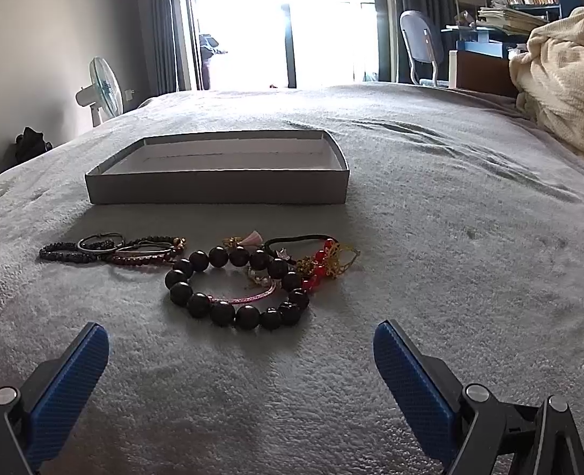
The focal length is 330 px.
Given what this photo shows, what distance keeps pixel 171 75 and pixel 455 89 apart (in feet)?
7.168

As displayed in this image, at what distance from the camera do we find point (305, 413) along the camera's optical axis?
13.6 centimetres

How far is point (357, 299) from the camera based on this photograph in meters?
0.213

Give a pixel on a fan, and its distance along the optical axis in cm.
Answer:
(104,89), 157.4 cm

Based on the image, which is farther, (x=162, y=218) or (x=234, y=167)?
(x=234, y=167)

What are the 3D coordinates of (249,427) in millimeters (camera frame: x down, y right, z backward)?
(84, -16, -128)

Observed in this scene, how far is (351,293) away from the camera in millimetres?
218

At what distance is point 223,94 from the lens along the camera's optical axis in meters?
1.067

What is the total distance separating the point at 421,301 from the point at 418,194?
0.184 meters

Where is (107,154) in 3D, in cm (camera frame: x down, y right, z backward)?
(-15.5, -33.6, -52.8)

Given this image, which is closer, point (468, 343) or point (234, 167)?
point (468, 343)

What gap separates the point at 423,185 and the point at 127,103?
8.284 feet

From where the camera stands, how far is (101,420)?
114mm

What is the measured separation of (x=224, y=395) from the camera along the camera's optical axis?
0.139 metres

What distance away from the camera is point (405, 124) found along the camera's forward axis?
2.171ft

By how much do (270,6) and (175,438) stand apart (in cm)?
314.8

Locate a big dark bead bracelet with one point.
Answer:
(237,307)

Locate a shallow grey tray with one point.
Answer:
(218, 192)

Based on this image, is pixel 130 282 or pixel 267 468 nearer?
pixel 267 468

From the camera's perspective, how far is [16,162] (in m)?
1.234
